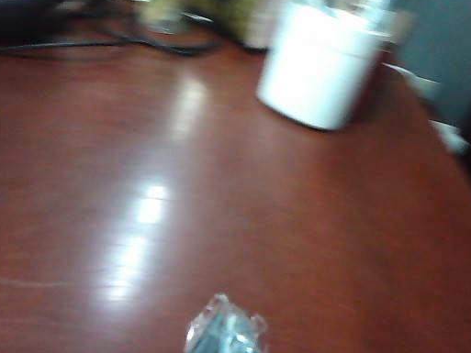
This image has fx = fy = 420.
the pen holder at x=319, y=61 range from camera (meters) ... 0.362
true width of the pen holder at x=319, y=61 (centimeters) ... 9.0
